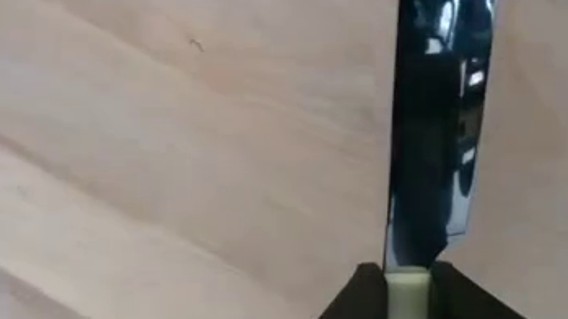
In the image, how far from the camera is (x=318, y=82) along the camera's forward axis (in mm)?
139

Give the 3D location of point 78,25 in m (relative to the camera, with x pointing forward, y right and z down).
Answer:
(0.156, -0.056, -0.037)

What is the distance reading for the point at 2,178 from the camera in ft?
0.586

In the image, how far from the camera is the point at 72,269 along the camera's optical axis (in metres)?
0.180

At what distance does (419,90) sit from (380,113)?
0.164ft

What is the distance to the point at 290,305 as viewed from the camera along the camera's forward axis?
15.8cm

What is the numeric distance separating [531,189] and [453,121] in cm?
5.6

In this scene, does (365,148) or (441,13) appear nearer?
(441,13)

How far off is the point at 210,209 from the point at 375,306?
0.087 m

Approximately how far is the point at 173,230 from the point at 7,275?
0.068m

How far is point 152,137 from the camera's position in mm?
158

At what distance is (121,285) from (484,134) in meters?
0.123

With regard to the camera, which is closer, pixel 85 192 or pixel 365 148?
pixel 365 148

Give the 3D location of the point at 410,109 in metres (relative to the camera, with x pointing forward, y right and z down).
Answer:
(0.086, 0.021, -0.008)

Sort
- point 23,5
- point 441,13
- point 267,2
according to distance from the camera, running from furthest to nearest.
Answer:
point 23,5, point 267,2, point 441,13

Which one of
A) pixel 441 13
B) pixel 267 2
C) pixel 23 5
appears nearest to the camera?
pixel 441 13

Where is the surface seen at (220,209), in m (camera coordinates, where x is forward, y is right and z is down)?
(0.157, -0.018, 0.015)

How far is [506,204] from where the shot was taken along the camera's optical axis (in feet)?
0.429

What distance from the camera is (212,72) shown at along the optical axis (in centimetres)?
14.7

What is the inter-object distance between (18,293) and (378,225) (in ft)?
0.423

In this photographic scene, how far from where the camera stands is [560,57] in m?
0.119

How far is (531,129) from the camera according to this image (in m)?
0.125
